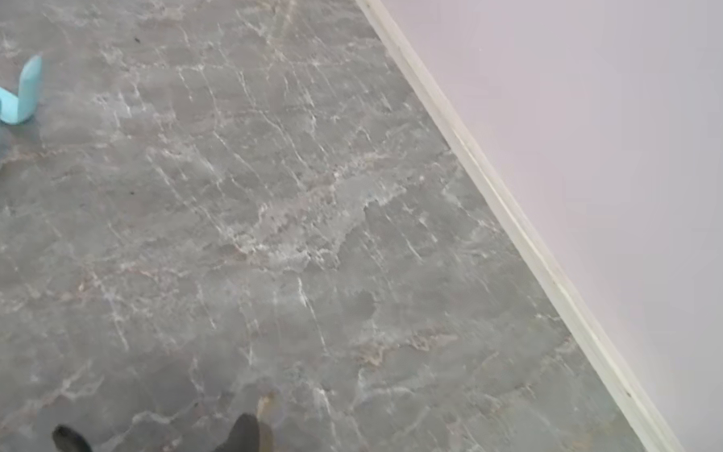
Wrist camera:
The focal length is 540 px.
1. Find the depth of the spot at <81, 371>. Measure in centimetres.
17.3 cm
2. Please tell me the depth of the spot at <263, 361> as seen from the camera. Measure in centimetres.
20.4 cm
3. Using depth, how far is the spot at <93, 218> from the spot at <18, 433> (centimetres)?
8.4 cm
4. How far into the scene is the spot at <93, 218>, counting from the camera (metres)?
0.209 m
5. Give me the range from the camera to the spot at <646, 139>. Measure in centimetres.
28.8 cm
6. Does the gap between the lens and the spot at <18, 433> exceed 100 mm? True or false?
true
